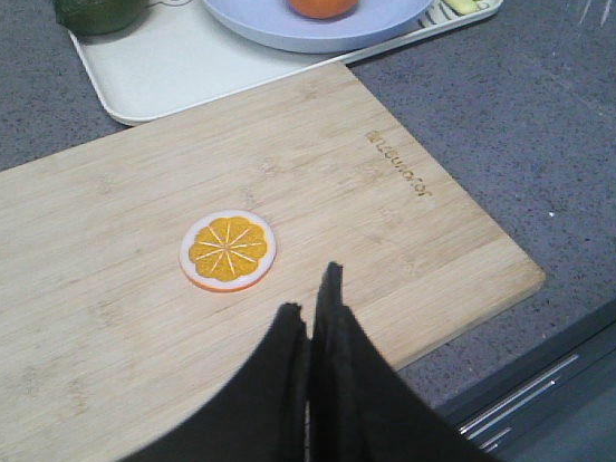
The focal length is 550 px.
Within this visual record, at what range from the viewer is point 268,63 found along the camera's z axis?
464mm

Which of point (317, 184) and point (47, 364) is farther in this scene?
point (317, 184)

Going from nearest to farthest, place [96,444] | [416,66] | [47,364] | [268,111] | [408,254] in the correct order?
[96,444] → [47,364] → [408,254] → [268,111] → [416,66]

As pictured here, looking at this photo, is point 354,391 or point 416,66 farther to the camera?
point 416,66

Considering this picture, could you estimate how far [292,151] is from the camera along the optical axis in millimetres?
385

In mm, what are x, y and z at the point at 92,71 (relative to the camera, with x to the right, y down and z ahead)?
(-173, -128, 444)

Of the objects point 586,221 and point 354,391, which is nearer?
point 354,391

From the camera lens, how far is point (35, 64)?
463mm

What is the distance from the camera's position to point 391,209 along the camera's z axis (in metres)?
0.353

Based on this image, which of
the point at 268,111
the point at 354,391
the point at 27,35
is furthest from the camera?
the point at 27,35

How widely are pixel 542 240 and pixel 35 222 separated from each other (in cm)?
31.7

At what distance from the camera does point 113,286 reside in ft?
1.040

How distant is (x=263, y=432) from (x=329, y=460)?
0.068ft

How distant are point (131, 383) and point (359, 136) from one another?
0.729 feet

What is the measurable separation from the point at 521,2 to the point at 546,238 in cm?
28.4

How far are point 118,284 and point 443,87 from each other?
29.0 centimetres

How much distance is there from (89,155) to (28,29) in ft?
0.653

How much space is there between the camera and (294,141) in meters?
0.391

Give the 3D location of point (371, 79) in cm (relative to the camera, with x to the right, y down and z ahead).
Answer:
(5.2, -12.5, 44.8)

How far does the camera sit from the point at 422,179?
368mm

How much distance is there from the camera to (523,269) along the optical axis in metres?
0.326

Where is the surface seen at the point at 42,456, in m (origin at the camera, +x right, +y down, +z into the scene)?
(-0.123, 0.105, 0.262)

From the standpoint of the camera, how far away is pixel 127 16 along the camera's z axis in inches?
18.53
